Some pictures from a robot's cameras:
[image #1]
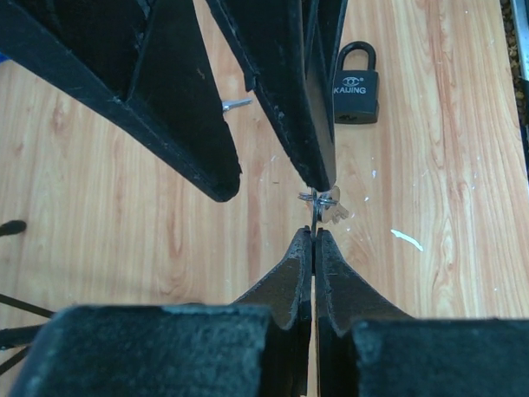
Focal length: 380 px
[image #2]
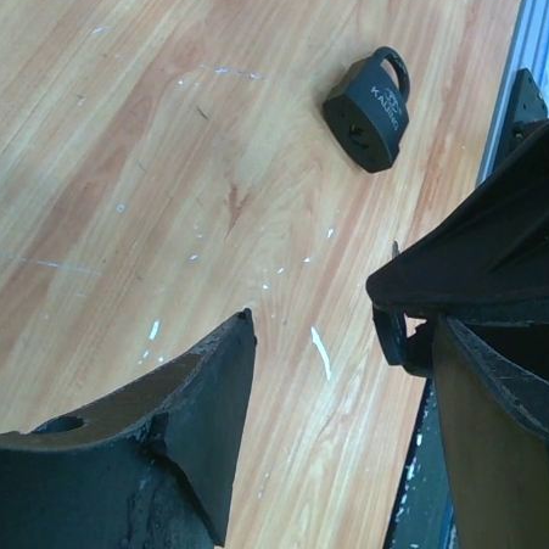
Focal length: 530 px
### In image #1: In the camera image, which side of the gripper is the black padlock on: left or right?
right

